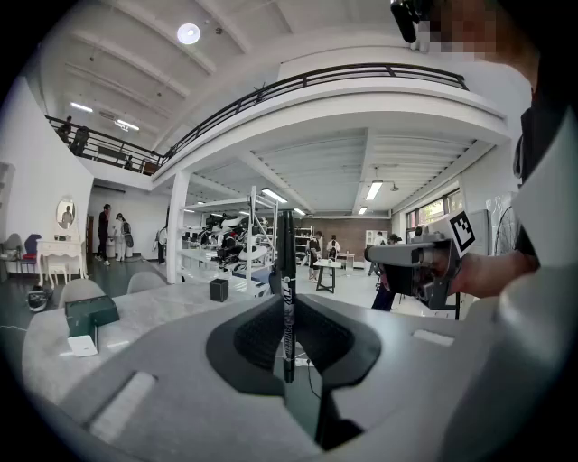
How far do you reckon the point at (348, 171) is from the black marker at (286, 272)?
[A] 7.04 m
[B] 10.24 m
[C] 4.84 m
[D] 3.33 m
[D] 3.33 m
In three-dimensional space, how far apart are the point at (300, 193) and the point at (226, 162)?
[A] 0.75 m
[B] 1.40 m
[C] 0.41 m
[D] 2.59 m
[D] 2.59 m
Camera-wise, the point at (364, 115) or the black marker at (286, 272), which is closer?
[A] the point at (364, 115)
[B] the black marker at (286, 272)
[B] the black marker at (286, 272)
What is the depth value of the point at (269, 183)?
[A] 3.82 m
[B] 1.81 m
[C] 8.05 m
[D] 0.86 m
[A] 3.82 m
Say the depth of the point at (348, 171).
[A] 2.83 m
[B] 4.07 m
[A] 2.83 m
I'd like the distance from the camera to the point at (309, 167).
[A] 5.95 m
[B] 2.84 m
[B] 2.84 m
